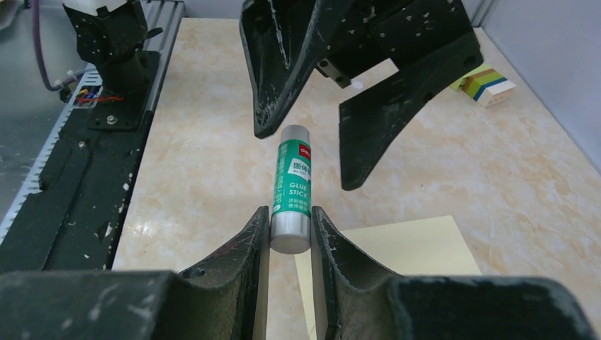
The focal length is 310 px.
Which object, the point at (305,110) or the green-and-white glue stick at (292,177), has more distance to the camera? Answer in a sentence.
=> Given the point at (305,110) and the green-and-white glue stick at (292,177), the farther one from the lens is the point at (305,110).
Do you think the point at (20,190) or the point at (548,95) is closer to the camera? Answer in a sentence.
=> Of the point at (20,190) and the point at (548,95), the lower depth value goes to the point at (20,190).
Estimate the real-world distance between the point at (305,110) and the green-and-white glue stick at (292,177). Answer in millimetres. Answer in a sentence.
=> As the crow flies, the point at (305,110) to the green-and-white glue stick at (292,177) is 378 mm.
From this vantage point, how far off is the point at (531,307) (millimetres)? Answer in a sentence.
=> The point at (531,307) is at a depth of 32 mm.
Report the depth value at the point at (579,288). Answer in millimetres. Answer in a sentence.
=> The point at (579,288) has a depth from the camera of 369 mm.
